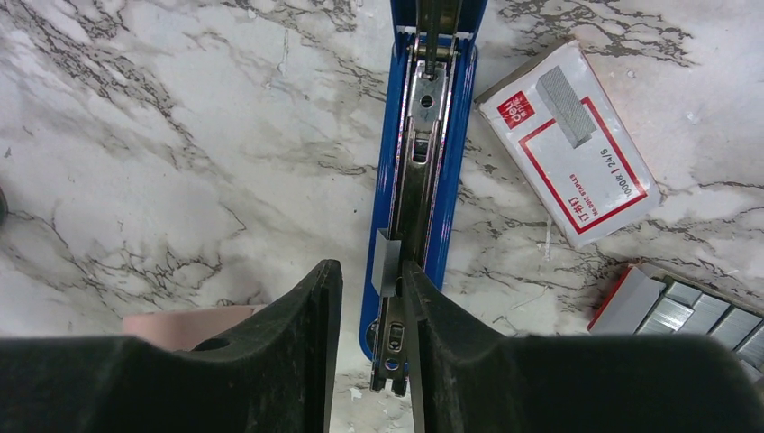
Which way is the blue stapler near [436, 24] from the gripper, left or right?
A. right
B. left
A
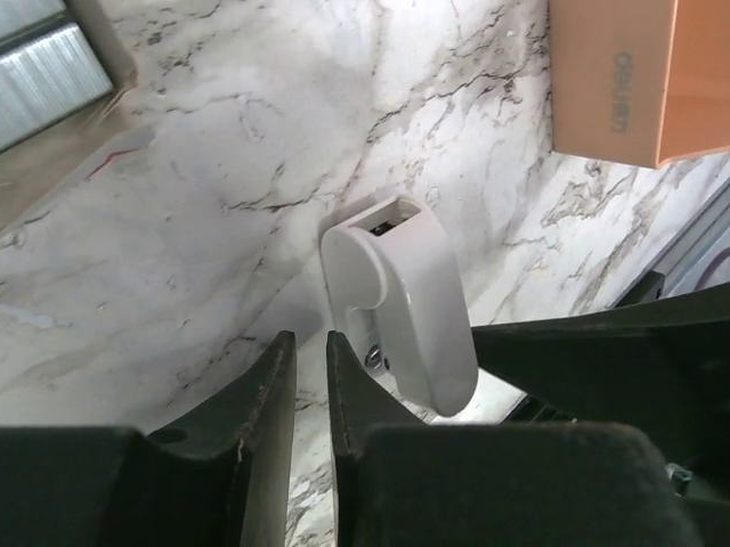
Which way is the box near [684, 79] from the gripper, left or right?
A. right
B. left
A
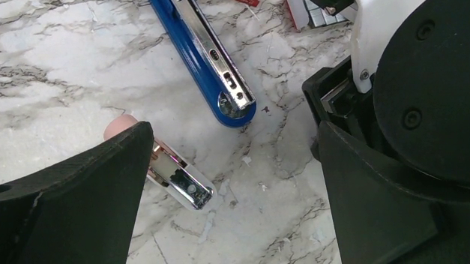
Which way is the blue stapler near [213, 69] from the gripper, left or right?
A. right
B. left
B
